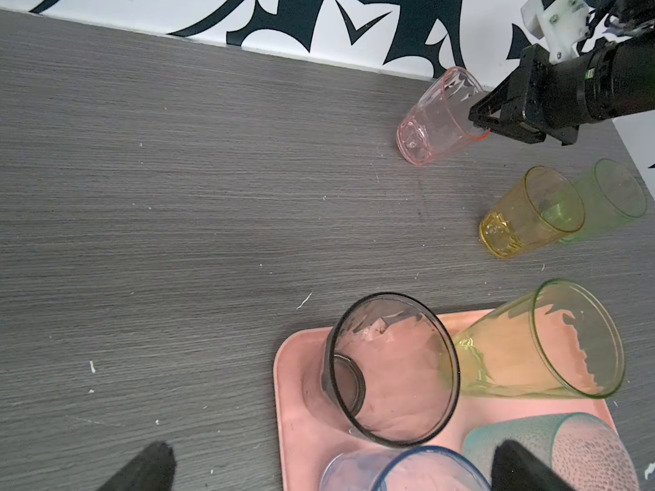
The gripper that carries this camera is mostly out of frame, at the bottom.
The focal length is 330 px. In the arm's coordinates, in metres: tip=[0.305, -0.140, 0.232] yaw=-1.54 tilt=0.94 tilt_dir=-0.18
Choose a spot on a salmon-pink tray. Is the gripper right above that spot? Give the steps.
Salmon-pink tray: pixel (310, 443)
Going straight down, the gripper lands at: (256, 451)
Gap right in the image ≈ 0.046 m
Gap up in the image ≈ 0.006 m
Image right, in the arm's axes = (cos(yaw), sin(yaw)) = (cos(-1.54), sin(-1.54)) = (0.031, -1.000)
Image up, in the arm's axes = (-sin(yaw), cos(yaw)) = (1.000, 0.031)
Move = gap right × image right + gap up × image up = 0.046 × (0.031, -1.000) + 0.006 × (1.000, 0.031) = (0.007, -0.046) m
Target = tip + move = (0.305, -0.140) + (0.007, -0.046) = (0.312, -0.186) m
Distance to move = √(0.007² + (-0.046)²) = 0.047 m
Lined up (within 0.02 m)? 0.047 ≥ 0.02, so no
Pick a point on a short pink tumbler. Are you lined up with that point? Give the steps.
Short pink tumbler: pixel (436, 130)
Going straight down, the gripper lands at: (256, 451)
Gap right in the image ≈ 0.186 m
Gap up in the image ≈ 0.333 m
Image right, in the arm's axes = (cos(yaw), sin(yaw)) = (cos(-1.54), sin(-1.54)) = (0.031, -1.000)
Image up, in the arm's axes = (-sin(yaw), cos(yaw)) = (1.000, 0.031)
Move = gap right × image right + gap up × image up = 0.186 × (0.031, -1.000) + 0.333 × (1.000, 0.031) = (0.339, -0.176) m
Target = tip + move = (0.305, -0.140) + (0.339, -0.176) = (0.644, -0.316) m
Distance to move = √(0.339² + (-0.176)²) = 0.382 m
Lined up (within 0.02 m)? 0.382 ≥ 0.02, so no
